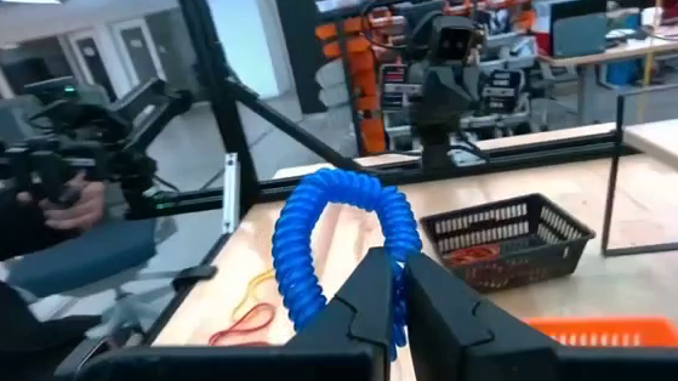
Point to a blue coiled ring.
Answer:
(329,220)

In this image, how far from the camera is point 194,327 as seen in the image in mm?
474

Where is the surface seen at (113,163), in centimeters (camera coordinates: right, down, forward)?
(-42.5, -5.1, 76.0)

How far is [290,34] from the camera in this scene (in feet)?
11.541

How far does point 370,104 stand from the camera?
8.726ft

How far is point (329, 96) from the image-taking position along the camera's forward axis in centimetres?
279.1

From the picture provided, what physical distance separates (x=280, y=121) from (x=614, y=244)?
544 millimetres

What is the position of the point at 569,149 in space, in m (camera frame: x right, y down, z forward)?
(0.401, -0.071, 0.665)

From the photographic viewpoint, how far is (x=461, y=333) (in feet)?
0.195

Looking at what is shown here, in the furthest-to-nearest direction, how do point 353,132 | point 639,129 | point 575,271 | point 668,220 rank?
point 353,132 > point 668,220 > point 575,271 > point 639,129

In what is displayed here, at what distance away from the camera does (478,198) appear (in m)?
0.619

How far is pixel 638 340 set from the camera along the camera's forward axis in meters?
0.269

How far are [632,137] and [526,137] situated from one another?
0.465 metres

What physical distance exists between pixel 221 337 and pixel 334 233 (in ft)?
0.763

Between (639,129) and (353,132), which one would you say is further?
(353,132)

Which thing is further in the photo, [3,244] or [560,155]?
[560,155]

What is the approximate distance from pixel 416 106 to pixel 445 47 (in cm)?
8.1

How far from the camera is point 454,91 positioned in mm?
453
